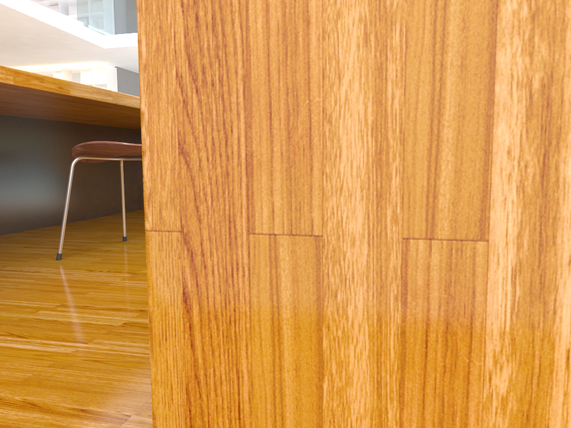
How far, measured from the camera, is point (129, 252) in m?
1.83

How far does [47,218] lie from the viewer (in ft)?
8.48

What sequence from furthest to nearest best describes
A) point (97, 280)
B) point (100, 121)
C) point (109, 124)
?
point (109, 124) > point (100, 121) > point (97, 280)

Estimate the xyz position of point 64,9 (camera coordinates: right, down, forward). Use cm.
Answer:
(-464, -430, 1041)

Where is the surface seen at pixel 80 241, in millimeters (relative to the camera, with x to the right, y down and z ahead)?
(-873, 117, 2100)

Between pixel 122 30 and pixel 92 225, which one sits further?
pixel 122 30

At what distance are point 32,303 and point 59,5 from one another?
10945 millimetres

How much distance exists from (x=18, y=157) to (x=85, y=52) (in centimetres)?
754

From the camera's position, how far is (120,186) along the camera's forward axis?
3.22 m

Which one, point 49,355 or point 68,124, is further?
point 68,124

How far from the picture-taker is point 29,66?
1034 centimetres

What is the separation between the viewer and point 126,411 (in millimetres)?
667

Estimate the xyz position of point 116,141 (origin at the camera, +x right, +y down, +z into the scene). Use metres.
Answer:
(-1.08, -0.47, 3.17)

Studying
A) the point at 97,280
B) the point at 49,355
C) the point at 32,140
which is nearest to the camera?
the point at 49,355

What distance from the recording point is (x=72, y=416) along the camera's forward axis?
0.66 meters

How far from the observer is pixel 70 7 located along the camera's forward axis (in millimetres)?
12865

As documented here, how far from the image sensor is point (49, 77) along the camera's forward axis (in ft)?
5.13

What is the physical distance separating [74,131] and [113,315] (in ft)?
6.55

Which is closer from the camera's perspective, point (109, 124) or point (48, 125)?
point (48, 125)

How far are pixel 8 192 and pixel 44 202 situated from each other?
0.24m

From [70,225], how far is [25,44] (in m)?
7.43

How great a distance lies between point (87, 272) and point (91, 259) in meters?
0.22

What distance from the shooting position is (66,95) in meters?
1.65
